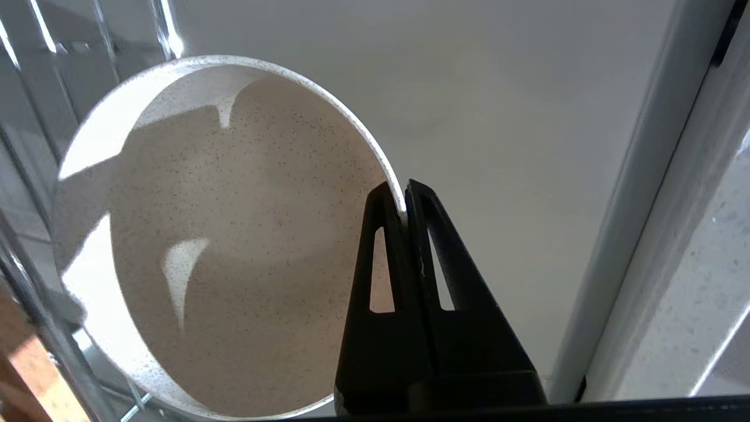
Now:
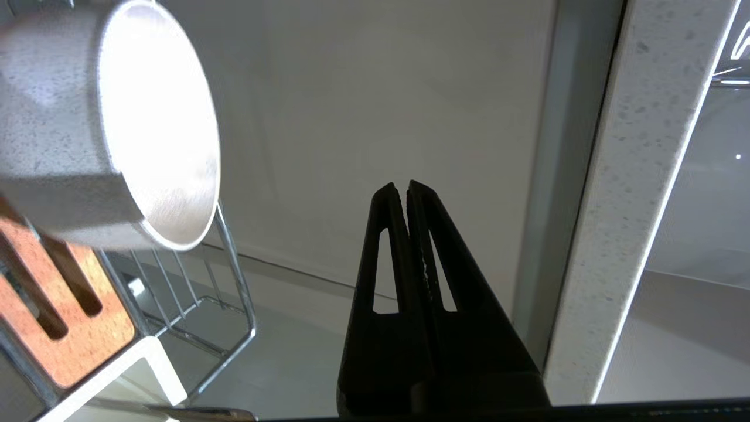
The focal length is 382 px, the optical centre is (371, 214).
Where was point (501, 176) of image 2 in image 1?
[582, 208]
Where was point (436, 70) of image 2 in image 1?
[519, 77]
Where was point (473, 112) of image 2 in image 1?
[561, 130]
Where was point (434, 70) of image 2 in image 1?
[517, 76]
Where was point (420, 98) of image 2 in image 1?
[491, 111]
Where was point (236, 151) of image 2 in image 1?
hidden
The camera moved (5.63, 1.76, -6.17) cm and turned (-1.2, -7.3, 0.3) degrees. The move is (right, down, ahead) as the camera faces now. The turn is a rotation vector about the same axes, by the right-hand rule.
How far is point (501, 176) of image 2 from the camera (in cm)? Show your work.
In image 1: (582, 208)
Lens distortion: small
Without the rotation = (582, 208) rotated by (1.2, 7.3, -0.3) degrees = (651, 198)
Shift in x = 651 − 501 = 150 px
Pixels from centre = 651 − 371 = 280 px
Depth = (focal length × move right − pixels from centre × move ahead) ÷ shift = (382 × 5.63 − 280 × (-6.17)) ÷ 150 = (2150.66 − (-1727.6)) ÷ 150 = 3878.26 ÷ 150 = 25.9 cm
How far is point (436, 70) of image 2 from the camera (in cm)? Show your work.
In image 1: (519, 77)
Lens distortion: small
Without the rotation = (519, 77) rotated by (1.2, 7.3, -0.3) degrees = (579, 58)
Shift in x = 579 − 436 = 143 px
Pixels from centre = 579 − 371 = 208 px
Depth = (focal length × move right − pixels from centre × move ahead) ÷ shift = (382 × 5.63 − 208 × (-6.17)) ÷ 143 = (2150.66 − (-1283.36)) ÷ 143 = 3434.02 ÷ 143 = 24.0 cm
